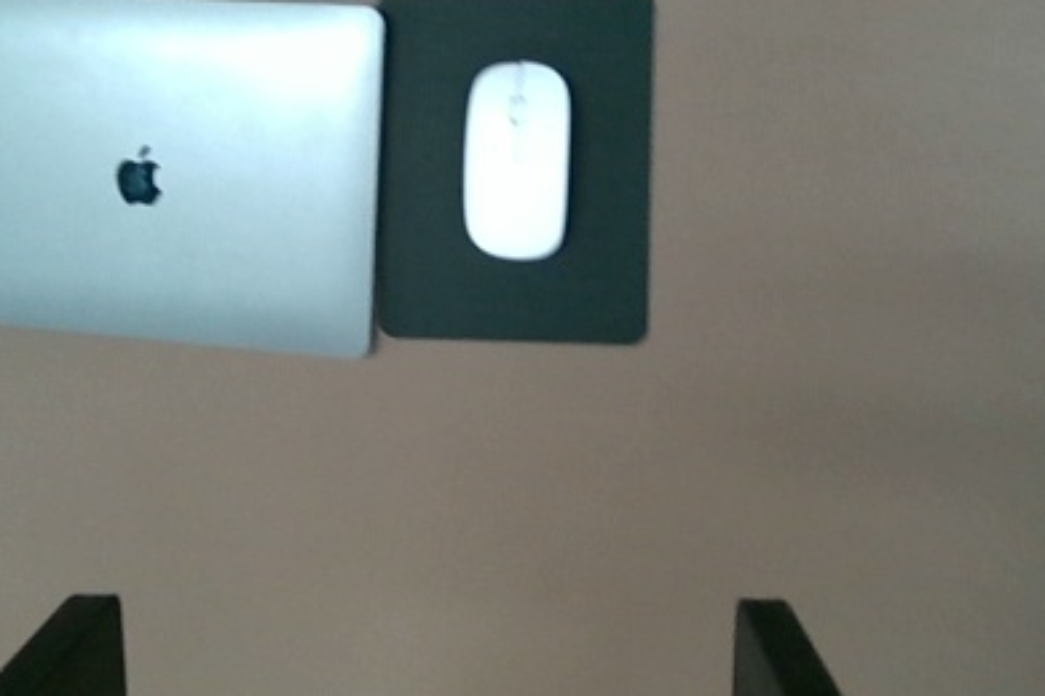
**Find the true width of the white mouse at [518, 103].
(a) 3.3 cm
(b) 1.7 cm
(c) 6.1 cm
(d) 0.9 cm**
c

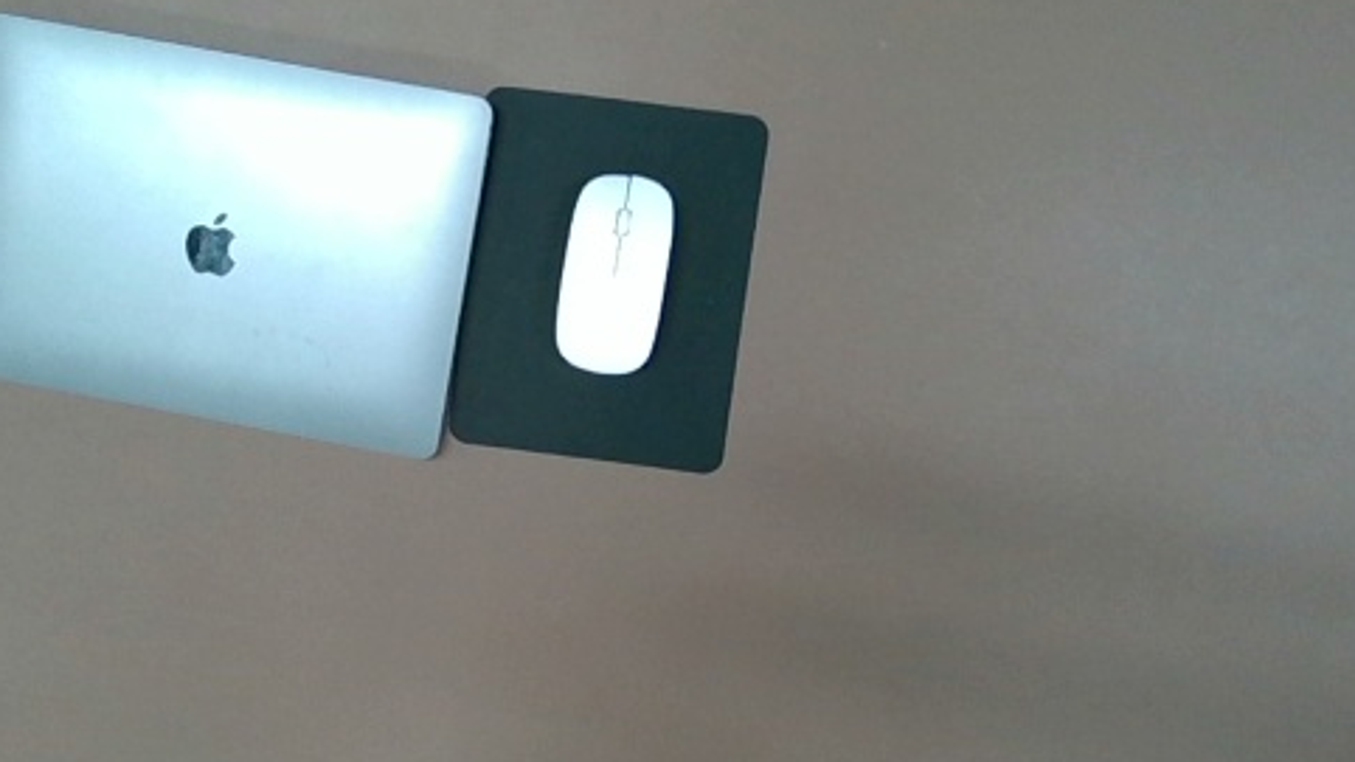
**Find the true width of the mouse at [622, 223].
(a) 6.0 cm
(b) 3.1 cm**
a

